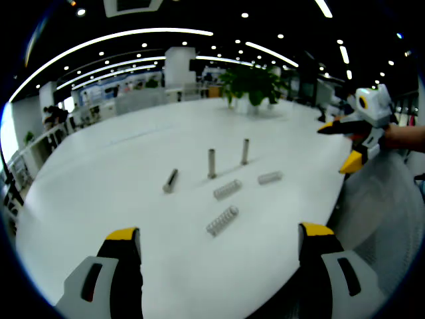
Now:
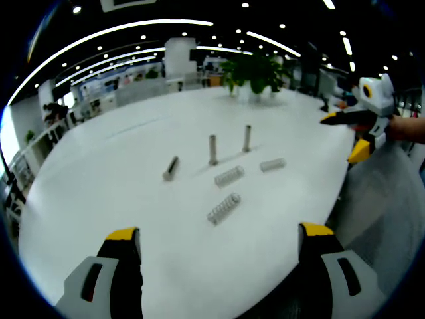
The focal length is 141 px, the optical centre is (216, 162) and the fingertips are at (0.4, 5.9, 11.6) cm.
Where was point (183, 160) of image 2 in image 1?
[182, 172]
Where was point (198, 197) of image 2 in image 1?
[197, 209]
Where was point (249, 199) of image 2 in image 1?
[247, 211]
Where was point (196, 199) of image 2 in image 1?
[196, 211]
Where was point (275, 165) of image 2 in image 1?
[273, 177]
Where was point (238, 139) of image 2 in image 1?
[236, 152]
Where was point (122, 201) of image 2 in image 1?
[122, 210]
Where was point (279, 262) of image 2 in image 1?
[279, 270]
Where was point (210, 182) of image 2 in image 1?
[209, 195]
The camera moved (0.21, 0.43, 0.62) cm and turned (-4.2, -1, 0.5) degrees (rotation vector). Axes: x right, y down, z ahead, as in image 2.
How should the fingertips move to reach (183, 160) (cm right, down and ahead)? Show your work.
Match in image 1: (182, 172)
Lens distortion: small
Without the rotation = (182, 172) rotated by (4.2, 1, -0.5) degrees = (185, 162)
Disparity in x = 185 - 183 = 2 px, too small to triangulate
Depth ~ 28.0 cm
Right of the camera ~ -6.7 cm
Down from the camera ~ -0.5 cm
From the fingertips = (right, down, depth) - fingertips = (-6.7, -0.5, 28.0) - (0.4, 5.9, 11.6) = (-7.1, -6.4, 16.4) cm
Between the fingers? no
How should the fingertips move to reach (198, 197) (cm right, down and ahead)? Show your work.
Match in image 1: (197, 209)
Lens distortion: small
Without the rotation = (197, 209) rotated by (4.2, 1, -0.5) degrees = (200, 198)
Disparity in x = 200 - 198 = 2 px, too small to triangulate
Depth ~ 20.6 cm
Right of the camera ~ -2.8 cm
Down from the camera ~ 5.1 cm
From the fingertips = (right, down, depth) - fingertips = (-2.8, 5.1, 20.6) - (0.4, 5.9, 11.6) = (-3.2, -0.8, 9.0) cm
Between the fingers? no
